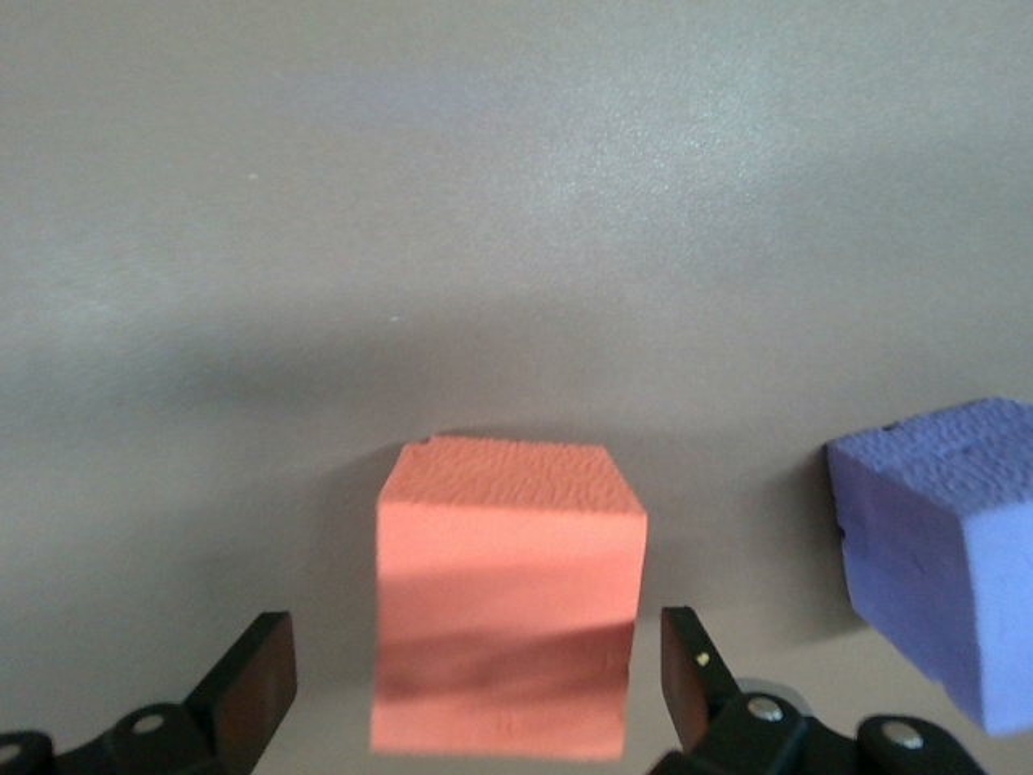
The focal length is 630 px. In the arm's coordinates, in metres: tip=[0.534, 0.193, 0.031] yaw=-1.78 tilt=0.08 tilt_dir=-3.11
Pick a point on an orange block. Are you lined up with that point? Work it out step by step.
Orange block: at (510, 541)
Spot straight below the gripper: (479, 617)
Offset right in the picture ≈ 0.009 m
Offset up in the picture ≈ 0.031 m
Picture right, in the arm's axes = (cos(yaw), sin(yaw)) = (cos(-1.78), sin(-1.78)) = (-0.208, -0.978)
Picture up, in the arm's axes = (-sin(yaw), cos(yaw)) = (0.978, -0.208)
Move = offset right · picture right + offset up · picture up = 0.009 · (-0.208, -0.978) + 0.031 · (0.978, -0.208) = (0.028, -0.015) m
New position = tip + move = (0.534, 0.193) + (0.028, -0.015) = (0.562, 0.178) m
Distance to move = √(0.028² + (-0.015)²) = 0.032 m
Lined up (within 0.02 m)? 0.032 ≥ 0.02, so no
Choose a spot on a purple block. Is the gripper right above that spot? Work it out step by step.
Purple block: at (933, 488)
Spot straight below the gripper: (479, 617)
Offset right in the picture ≈ 0.120 m
Offset up in the picture ≈ 0.033 m
Picture right, in the arm's axes = (cos(yaw), sin(yaw)) = (cos(-1.78), sin(-1.78)) = (-0.208, -0.978)
Picture up, in the arm's axes = (-sin(yaw), cos(yaw)) = (0.978, -0.208)
Move = offset right · picture right + offset up · picture up = 0.120 · (-0.208, -0.978) + 0.033 · (0.978, -0.208) = (0.007, -0.124) m
New position = tip + move = (0.534, 0.193) + (0.007, -0.124) = (0.541, 0.069) m
Distance to move = √(0.007² + (-0.124)²) = 0.124 m
Lined up (within 0.02 m)? 0.124 ≥ 0.02, so no
